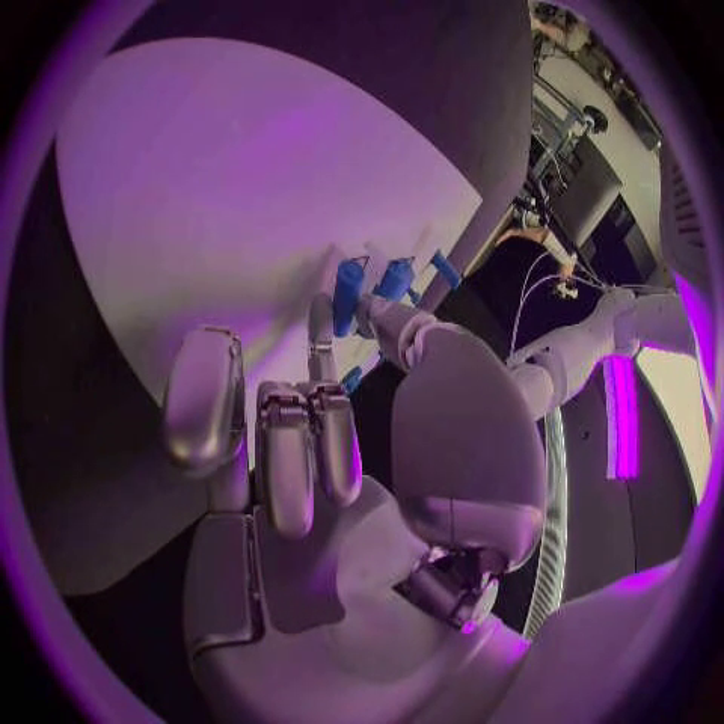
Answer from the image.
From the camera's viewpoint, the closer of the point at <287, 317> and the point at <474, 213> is the point at <287, 317>.
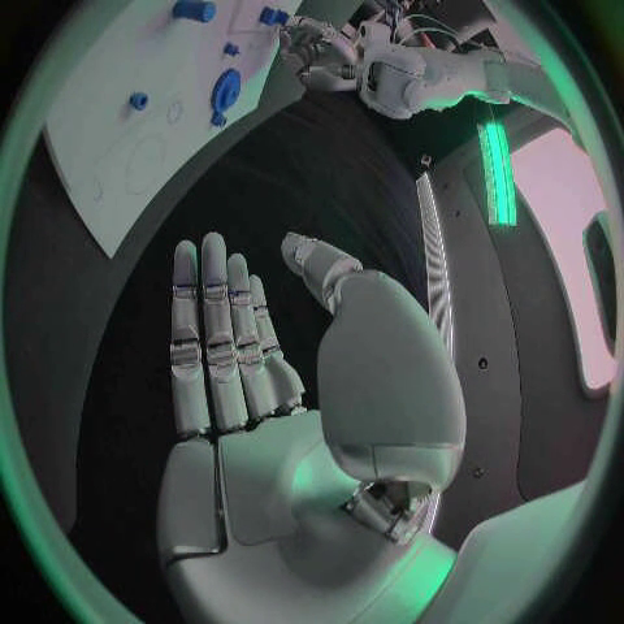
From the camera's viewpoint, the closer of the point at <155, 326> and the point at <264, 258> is the point at <155, 326>.
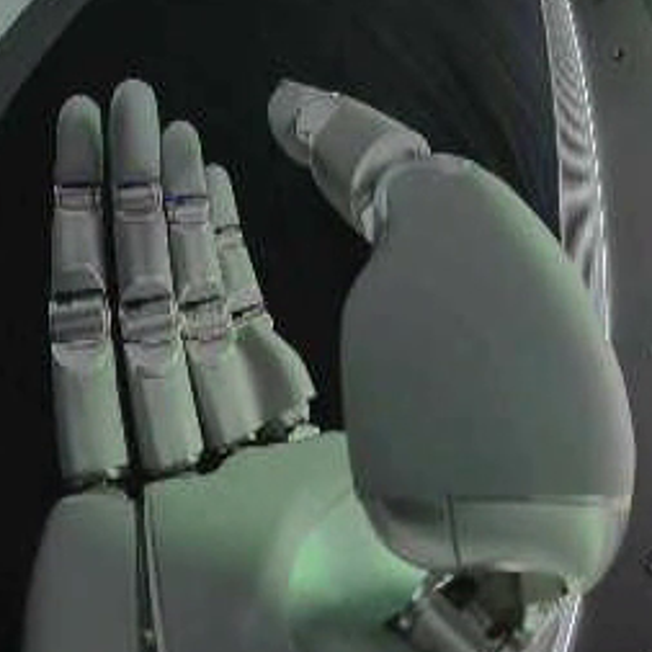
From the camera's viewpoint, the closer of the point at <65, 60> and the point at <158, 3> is the point at <65, 60>.
